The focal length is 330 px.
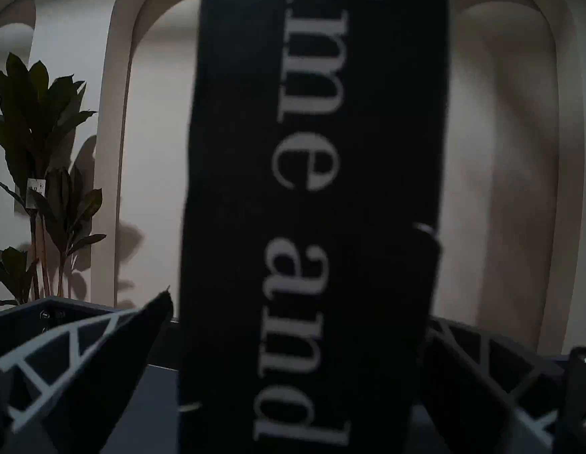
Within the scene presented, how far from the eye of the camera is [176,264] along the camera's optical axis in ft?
5.135

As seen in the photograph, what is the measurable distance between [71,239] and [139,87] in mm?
809

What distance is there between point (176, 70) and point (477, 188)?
59.25 inches

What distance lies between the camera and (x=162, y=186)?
60.95 inches

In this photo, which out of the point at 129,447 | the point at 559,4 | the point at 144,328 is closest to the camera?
the point at 144,328

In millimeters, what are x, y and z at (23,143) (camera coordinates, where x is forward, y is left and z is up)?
(1168, 1103, 339)

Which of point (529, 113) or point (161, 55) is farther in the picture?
point (161, 55)

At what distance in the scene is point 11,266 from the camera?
1.120 m

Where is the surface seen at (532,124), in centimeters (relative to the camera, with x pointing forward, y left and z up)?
(135.7, -108.2, 45.6)

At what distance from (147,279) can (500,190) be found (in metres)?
1.710

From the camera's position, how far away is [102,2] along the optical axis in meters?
1.318

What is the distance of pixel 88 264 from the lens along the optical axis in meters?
1.407

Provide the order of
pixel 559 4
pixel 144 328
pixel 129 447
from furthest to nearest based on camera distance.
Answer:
1. pixel 559 4
2. pixel 129 447
3. pixel 144 328

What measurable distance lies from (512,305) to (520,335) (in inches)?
6.01

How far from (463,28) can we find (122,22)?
161.0 centimetres

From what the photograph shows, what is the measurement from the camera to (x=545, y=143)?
1354 millimetres

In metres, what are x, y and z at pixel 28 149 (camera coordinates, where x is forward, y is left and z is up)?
(1.195, 1.101, 0.320)

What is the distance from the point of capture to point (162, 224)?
1.560 m

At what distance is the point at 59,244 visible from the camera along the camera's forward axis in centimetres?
131.2

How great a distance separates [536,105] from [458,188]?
0.543 meters

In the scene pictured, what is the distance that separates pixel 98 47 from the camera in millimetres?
1333

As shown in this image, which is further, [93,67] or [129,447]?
[93,67]

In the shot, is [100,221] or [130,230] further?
[130,230]
